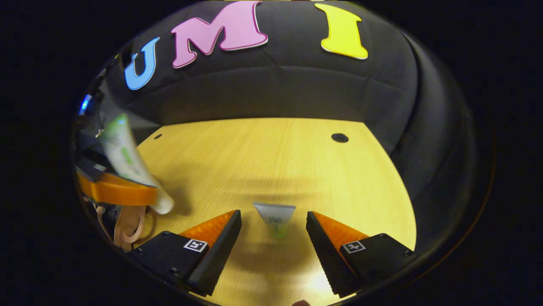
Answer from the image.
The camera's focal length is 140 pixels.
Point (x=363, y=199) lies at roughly 21.6 centimeters from the camera.
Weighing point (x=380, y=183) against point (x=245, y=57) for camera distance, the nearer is point (x=380, y=183).
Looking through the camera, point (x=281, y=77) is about 37.0 centimeters away.
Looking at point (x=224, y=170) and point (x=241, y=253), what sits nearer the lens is point (x=241, y=253).
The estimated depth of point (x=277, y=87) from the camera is 40.4 centimeters.
